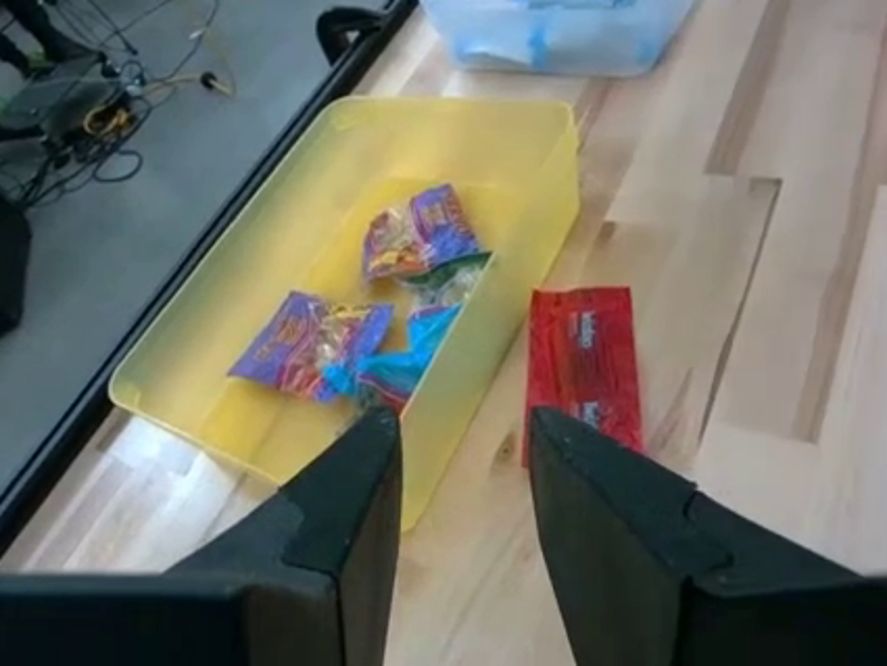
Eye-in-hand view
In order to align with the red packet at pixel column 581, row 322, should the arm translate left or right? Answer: right
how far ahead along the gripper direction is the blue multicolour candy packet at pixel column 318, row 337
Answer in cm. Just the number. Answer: 28.2
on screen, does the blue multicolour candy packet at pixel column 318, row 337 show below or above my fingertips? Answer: above
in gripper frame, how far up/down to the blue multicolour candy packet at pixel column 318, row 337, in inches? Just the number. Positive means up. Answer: -3.8
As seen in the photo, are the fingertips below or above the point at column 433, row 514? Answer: above
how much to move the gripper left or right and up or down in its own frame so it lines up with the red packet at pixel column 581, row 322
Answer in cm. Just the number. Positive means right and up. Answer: 8.1, -6.9
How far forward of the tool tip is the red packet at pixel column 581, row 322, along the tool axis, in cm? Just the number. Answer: 23.6
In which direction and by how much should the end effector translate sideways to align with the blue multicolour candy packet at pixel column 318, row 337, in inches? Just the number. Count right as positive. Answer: -2.5
